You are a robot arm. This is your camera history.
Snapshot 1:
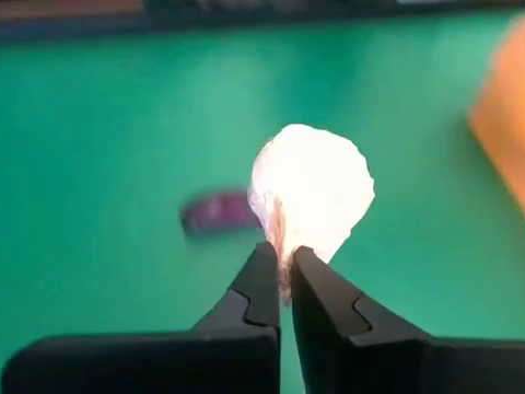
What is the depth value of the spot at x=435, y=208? Somewhere near 0.22 m.
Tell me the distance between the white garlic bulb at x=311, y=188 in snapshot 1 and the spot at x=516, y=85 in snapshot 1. Looks like 0.16 m.
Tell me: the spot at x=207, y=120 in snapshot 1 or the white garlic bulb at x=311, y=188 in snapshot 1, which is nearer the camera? Pretty sure it's the white garlic bulb at x=311, y=188 in snapshot 1.
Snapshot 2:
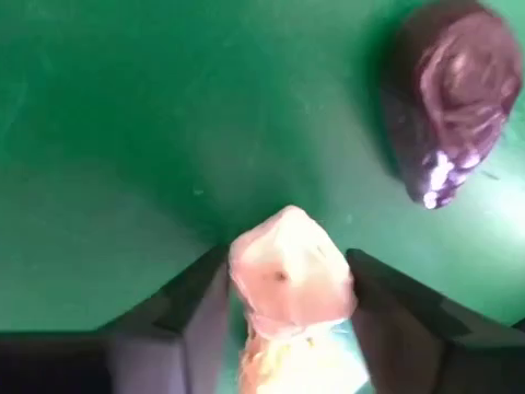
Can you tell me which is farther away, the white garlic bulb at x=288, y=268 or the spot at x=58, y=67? the white garlic bulb at x=288, y=268
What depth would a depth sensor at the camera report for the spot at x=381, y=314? The depth is 0.08 m.
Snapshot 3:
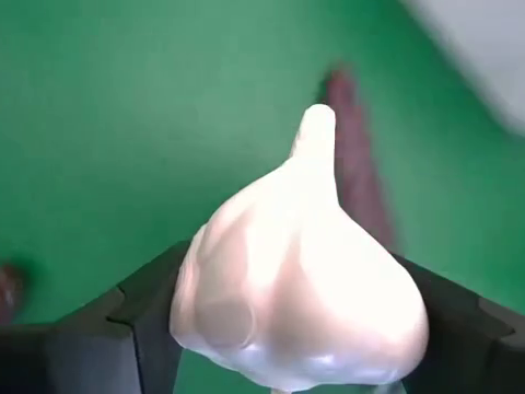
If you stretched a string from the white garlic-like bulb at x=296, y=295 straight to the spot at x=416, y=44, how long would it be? It's about 0.17 m.
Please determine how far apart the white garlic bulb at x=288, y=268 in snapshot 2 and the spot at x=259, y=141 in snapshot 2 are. It's about 0.03 m.
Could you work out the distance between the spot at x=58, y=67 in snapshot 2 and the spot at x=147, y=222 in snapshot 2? My estimate is 0.04 m.
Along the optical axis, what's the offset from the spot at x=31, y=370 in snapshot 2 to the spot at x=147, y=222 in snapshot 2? by 0.06 m
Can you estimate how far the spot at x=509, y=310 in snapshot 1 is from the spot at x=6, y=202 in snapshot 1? ~0.30 m
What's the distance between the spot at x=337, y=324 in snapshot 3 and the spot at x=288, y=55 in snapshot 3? approx 0.15 m
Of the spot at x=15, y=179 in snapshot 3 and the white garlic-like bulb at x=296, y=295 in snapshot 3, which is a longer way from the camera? The spot at x=15, y=179 in snapshot 3 is the more distant one.
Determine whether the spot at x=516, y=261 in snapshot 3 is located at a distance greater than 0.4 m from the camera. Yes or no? No.
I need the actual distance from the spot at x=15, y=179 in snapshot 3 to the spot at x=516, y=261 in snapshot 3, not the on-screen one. Best guess: 0.27 m.
